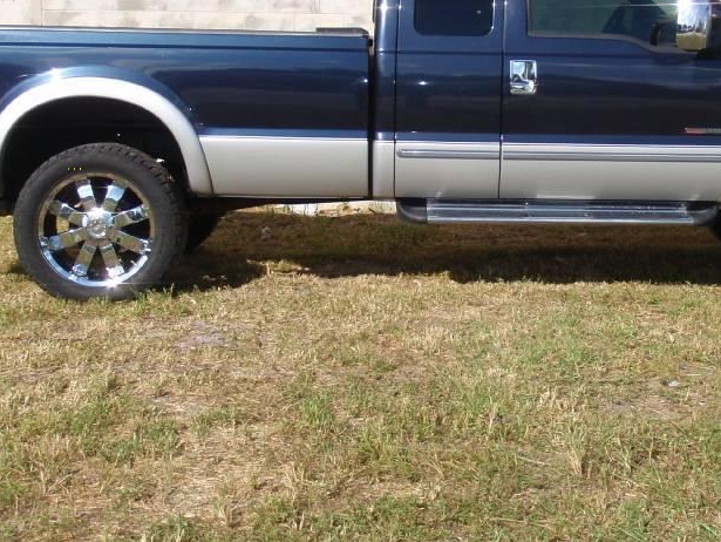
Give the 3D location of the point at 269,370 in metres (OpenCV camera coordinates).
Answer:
(-0.40, 0.44, 4.70)

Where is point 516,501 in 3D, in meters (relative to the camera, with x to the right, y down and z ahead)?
(0.51, 0.76, 3.45)

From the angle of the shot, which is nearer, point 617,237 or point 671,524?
point 671,524

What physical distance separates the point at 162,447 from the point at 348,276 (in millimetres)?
2662

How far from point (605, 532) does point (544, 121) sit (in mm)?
2788

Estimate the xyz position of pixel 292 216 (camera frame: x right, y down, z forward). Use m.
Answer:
(-0.56, -0.45, 8.69)

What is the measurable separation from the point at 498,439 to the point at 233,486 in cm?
99

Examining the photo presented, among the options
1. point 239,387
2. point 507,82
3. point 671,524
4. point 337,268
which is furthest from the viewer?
point 337,268

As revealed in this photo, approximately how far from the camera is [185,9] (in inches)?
361

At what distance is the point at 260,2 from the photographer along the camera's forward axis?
30.0 ft

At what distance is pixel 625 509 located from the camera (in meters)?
3.35

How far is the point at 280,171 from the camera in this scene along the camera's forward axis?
5671mm

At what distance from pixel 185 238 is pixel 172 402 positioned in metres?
1.64

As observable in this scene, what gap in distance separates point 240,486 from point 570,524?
3.64ft

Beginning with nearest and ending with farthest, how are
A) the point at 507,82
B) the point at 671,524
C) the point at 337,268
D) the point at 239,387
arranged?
the point at 671,524 < the point at 239,387 < the point at 507,82 < the point at 337,268

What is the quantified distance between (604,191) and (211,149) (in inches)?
84.6

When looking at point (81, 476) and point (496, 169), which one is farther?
point (496, 169)

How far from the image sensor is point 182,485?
3649 mm

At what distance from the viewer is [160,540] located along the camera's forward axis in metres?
3.28

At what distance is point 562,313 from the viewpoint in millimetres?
5428

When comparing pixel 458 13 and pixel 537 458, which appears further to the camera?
pixel 458 13

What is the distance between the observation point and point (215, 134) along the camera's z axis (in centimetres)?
560

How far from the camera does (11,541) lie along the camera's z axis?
331 centimetres
